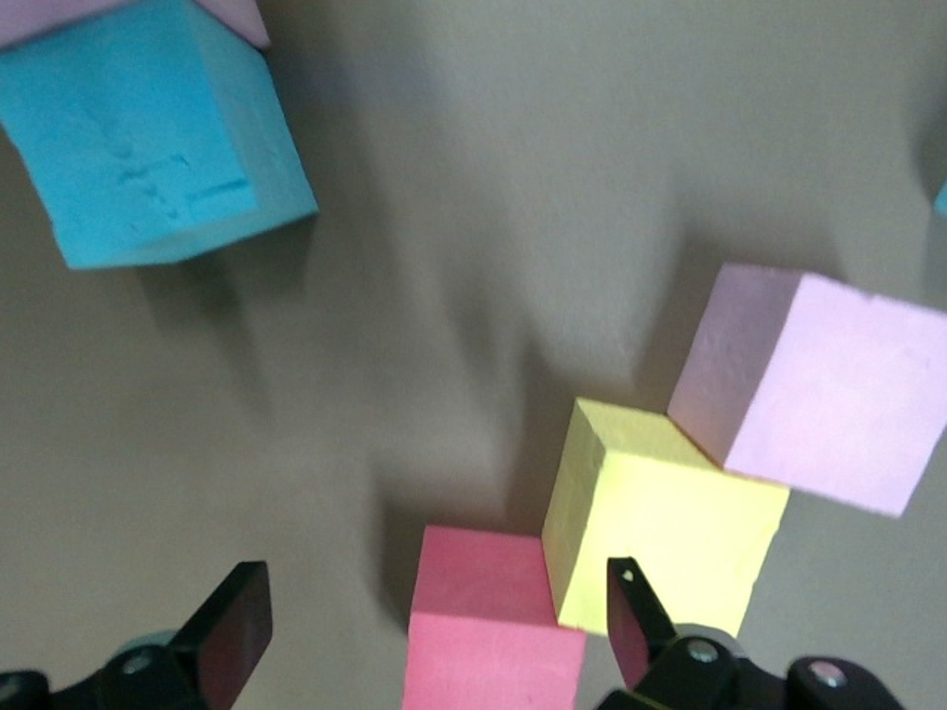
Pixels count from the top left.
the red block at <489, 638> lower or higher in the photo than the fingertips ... lower
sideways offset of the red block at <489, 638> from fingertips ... 0.6 inches right
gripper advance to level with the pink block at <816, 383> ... 0.4 inches
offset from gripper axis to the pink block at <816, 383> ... 4.4 inches right, then 2.0 inches up
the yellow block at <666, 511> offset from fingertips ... 2.7 inches right, then 0.4 inches up, then 0.6 inches forward
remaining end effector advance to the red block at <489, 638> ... 0.7 inches
